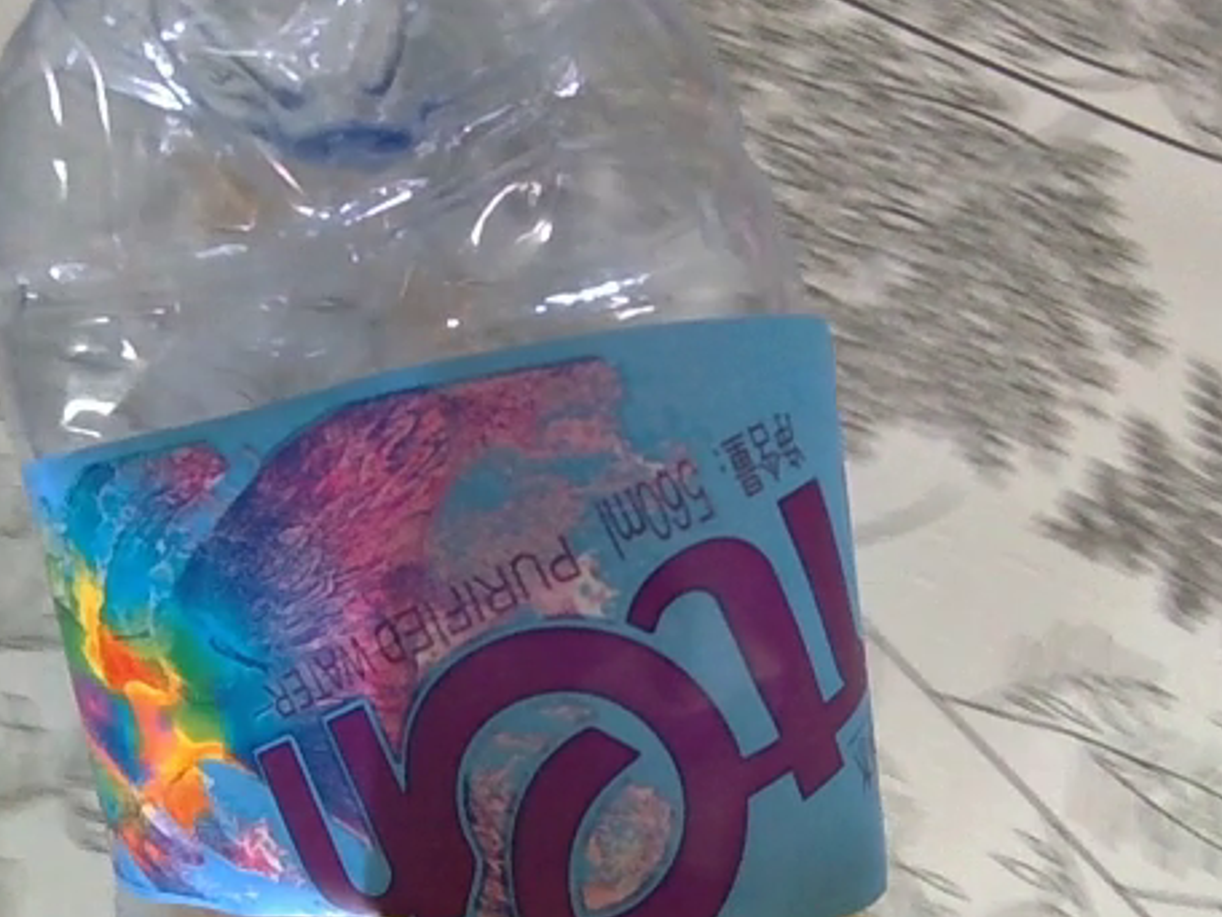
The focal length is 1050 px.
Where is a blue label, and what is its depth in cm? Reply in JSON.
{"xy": [478, 647], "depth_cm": 8.2}
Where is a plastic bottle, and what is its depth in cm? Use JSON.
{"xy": [293, 167], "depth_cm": 12.9}
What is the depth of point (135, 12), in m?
0.128
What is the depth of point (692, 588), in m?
0.081
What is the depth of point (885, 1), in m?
0.139
